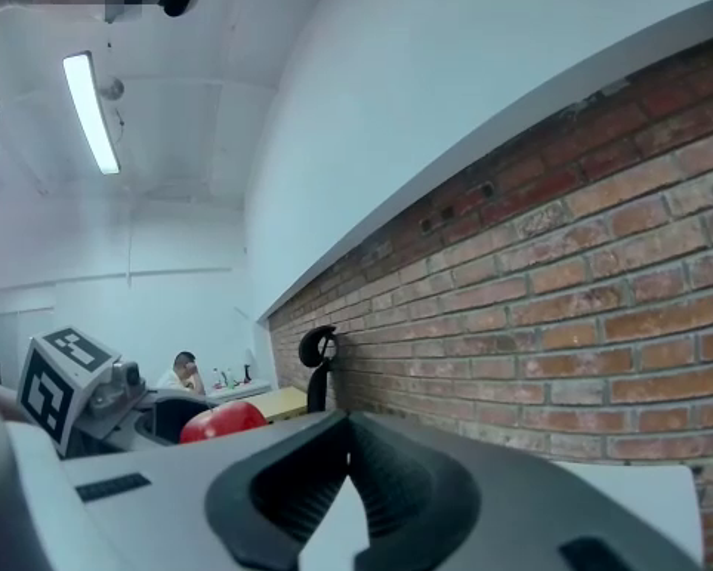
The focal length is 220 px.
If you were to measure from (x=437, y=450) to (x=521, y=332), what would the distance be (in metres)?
0.46

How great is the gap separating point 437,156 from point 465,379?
0.52 meters

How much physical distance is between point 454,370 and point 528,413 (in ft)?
0.68

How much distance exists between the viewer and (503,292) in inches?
16.95

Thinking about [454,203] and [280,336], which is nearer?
[454,203]

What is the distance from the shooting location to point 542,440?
32.1 centimetres

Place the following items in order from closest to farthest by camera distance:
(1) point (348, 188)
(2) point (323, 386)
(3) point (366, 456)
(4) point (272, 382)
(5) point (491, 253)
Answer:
(3) point (366, 456), (5) point (491, 253), (1) point (348, 188), (2) point (323, 386), (4) point (272, 382)

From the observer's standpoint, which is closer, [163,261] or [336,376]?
[336,376]

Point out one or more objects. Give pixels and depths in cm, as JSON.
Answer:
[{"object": "apple", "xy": [221, 420], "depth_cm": 14.2}]

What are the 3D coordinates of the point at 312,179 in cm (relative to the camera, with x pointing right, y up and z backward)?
(-18.0, 43.9, -88.6)

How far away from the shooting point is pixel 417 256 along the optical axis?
24.92 inches

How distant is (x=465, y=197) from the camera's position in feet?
1.64

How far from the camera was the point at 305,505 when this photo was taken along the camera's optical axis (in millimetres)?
63

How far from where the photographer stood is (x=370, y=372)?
82.2cm

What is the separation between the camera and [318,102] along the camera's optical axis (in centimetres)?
84.1

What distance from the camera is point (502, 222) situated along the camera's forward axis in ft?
1.41

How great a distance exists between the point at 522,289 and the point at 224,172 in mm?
2701

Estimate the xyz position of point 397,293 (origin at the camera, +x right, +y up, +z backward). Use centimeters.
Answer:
(13.0, -2.5, -70.6)
